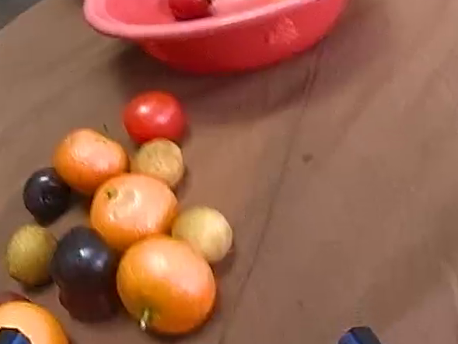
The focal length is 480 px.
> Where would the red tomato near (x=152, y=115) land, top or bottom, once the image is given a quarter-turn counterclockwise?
bottom
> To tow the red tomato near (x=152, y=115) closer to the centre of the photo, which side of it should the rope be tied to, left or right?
right
